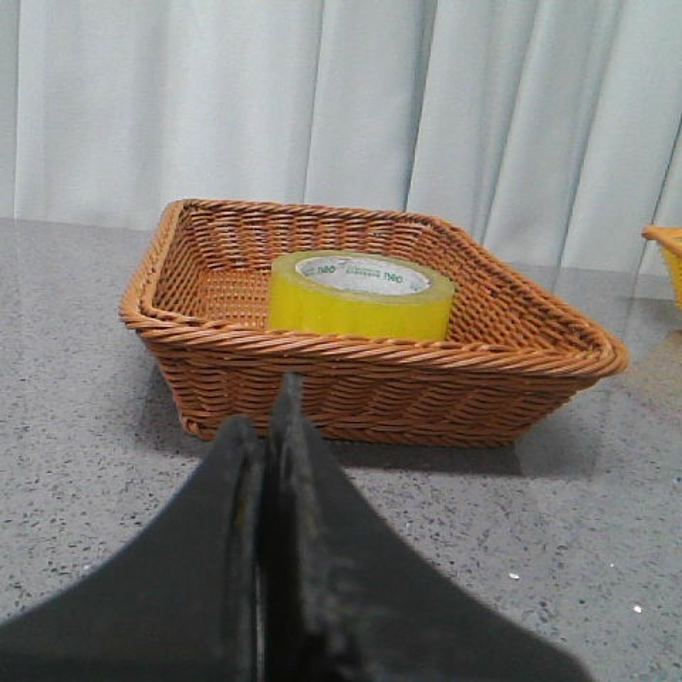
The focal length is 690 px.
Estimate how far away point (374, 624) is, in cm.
6.1
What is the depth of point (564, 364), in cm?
31.2
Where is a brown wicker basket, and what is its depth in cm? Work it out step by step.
Position in the image: (520, 351)
Edge pixels: (121, 316), (604, 330)
Size in the image = sqrt((604 - 121)^2 + (330 - 316)^2) = 483 px
Physical size: about 24.0 cm
Distance = focal length * physical size / size in the image = 690 * 24.0 / 483 = 34.3 cm
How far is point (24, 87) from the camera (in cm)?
72.7
